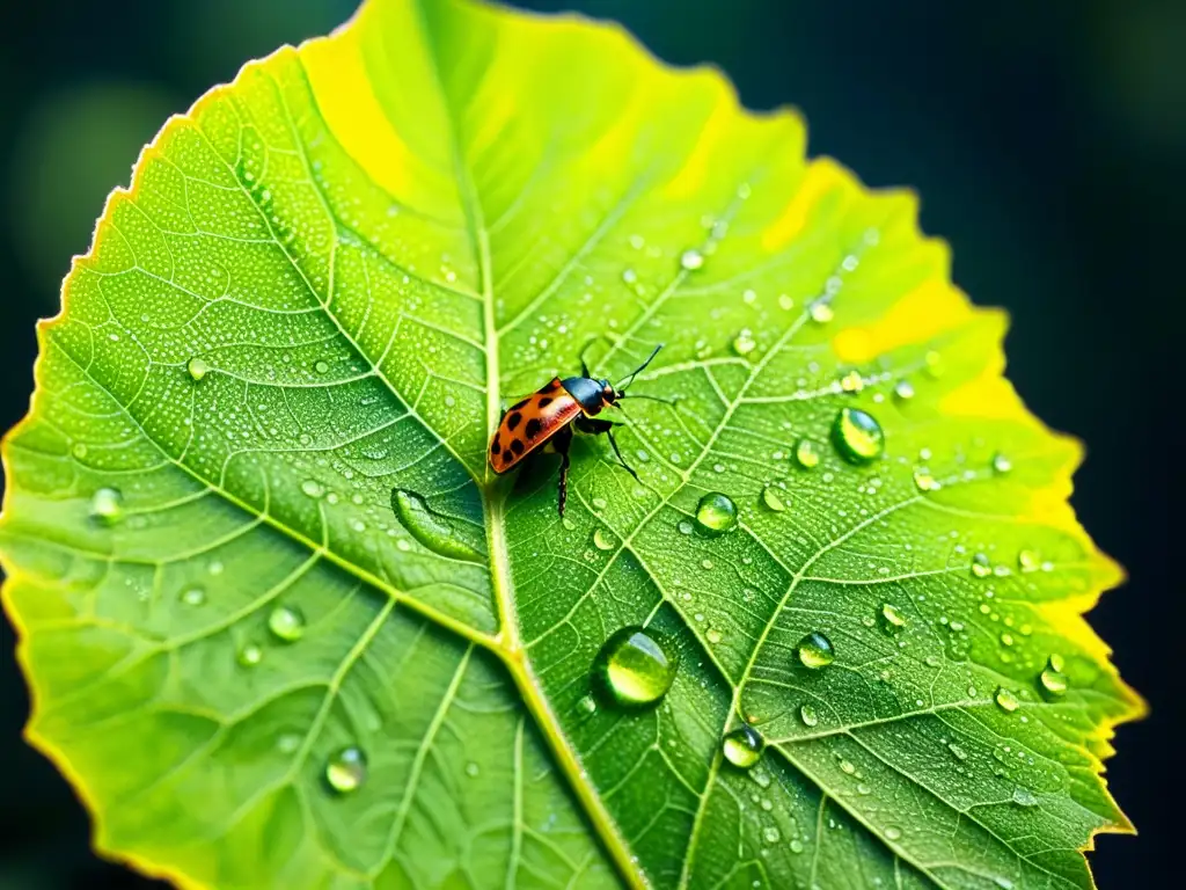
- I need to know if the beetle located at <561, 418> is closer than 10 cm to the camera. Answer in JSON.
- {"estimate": true}
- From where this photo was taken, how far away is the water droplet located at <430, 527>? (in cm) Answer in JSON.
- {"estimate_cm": 6.7}
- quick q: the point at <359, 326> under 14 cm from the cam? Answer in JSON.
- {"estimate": true}
